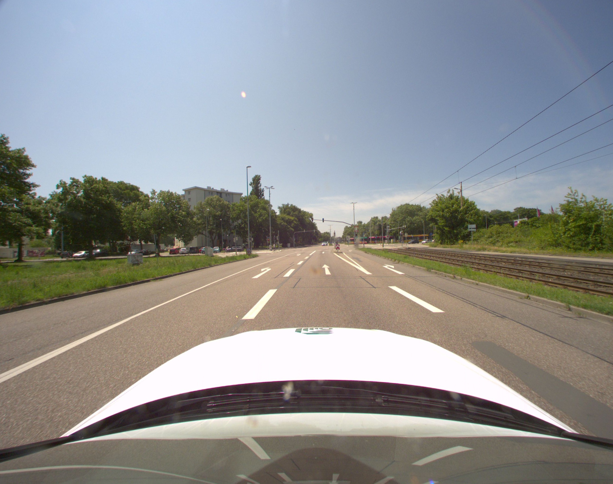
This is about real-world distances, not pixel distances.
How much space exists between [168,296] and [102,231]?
44.1 metres

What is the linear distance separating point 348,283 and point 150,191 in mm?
43284

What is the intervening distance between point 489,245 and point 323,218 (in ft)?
93.5

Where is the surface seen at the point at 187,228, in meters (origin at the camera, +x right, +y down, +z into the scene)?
(-20.59, -1.94, 38.43)

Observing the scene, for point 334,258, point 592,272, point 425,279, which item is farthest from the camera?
point 334,258

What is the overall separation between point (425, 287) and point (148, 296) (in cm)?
920

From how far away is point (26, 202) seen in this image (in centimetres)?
3584

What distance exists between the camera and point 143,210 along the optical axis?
3765 cm

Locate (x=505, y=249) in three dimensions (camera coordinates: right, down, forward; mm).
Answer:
(22953, 1090, 27093)

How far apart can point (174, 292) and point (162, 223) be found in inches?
1336

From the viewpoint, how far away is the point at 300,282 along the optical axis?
892cm

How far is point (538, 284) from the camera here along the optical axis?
289 inches

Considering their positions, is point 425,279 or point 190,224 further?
point 190,224

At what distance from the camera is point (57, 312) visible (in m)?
6.18

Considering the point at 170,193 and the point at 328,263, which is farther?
the point at 170,193

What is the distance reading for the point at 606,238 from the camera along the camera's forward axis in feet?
57.8

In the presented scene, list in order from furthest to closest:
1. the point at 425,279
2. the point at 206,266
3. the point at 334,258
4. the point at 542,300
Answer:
the point at 334,258
the point at 206,266
the point at 425,279
the point at 542,300

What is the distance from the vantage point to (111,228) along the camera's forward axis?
38.1 metres

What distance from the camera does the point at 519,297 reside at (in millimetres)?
6117

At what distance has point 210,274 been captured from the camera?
1324cm

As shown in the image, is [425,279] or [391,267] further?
[391,267]

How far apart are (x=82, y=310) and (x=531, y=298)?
1184 centimetres

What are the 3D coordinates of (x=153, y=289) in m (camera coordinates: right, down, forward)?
(-6.31, 1.93, 9.19)
